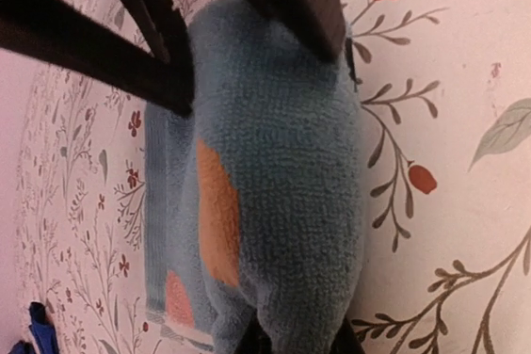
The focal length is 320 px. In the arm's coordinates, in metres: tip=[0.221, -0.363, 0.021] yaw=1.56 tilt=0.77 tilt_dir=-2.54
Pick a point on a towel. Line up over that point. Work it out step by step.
Towel: pixel (254, 231)
Where the gripper would land: (299, 320)
Gap right in the picture ≈ 0.006 m (measured in the arm's xy plane; from this camera angle, the point appears left of the landing spot)
Gap up in the picture ≈ 0.031 m
Picture right, in the arm's axes = (cos(yaw), sin(yaw)) = (cos(1.56), sin(1.56)) = (0.011, 1.000)
Picture up, in the arm's axes = (-sin(yaw), cos(yaw)) = (-1.000, 0.011)
Move = gap right × picture right + gap up × picture up = 0.006 × (0.011, 1.000) + 0.031 × (-1.000, 0.011) = (-0.031, 0.006) m
New position = tip + move = (0.221, -0.363) + (-0.031, 0.006) = (0.190, -0.357) m
Distance to move = √((-0.031)² + 0.006²) = 0.032 m
Lined up before the move (within 0.02 m)? 0.032 ≥ 0.02, so no
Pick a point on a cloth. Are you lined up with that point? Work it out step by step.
Cloth: pixel (44, 334)
Where the gripper would land: (299, 320)
Gap right in the picture ≈ -0.341 m
Gap up in the picture ≈ -0.122 m
Picture right, in the arm's axes = (cos(yaw), sin(yaw)) = (cos(1.56), sin(1.56)) = (0.011, 1.000)
Picture up, in the arm's axes = (-sin(yaw), cos(yaw)) = (-1.000, 0.011)
Move = gap right × picture right + gap up × picture up = -0.341 × (0.011, 1.000) + (-0.122) × (-1.000, 0.011) = (0.118, -0.342) m
New position = tip + move = (0.221, -0.363) + (0.118, -0.342) = (0.339, -0.705) m
Distance to move = √(0.118² + (-0.342)²) = 0.362 m
Lined up (within 0.02 m)? 0.362 ≥ 0.02, so no
